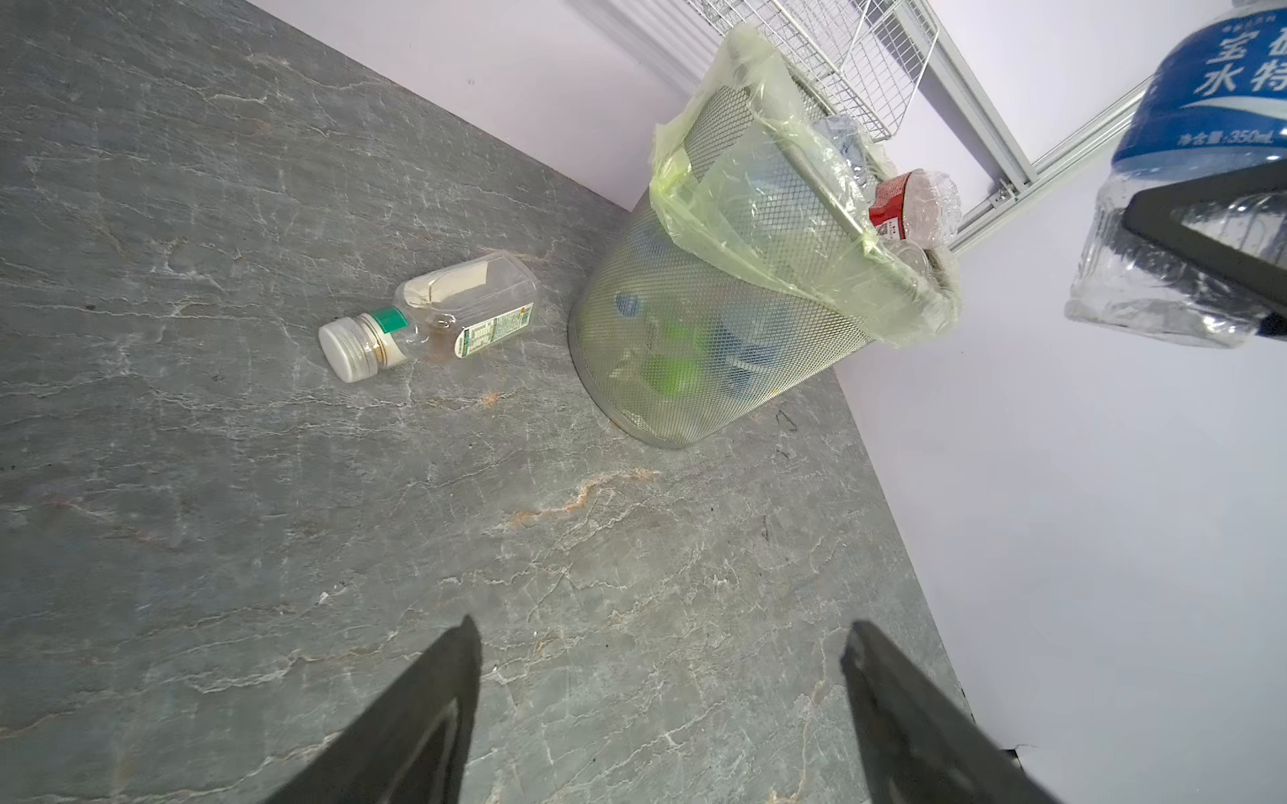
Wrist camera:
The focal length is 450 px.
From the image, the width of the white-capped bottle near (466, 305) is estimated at 2.7 in.
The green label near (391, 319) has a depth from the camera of 12.8 in.
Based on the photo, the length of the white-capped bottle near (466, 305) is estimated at 6.5 in.
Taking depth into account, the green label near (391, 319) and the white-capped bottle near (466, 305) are 2.1 in apart.
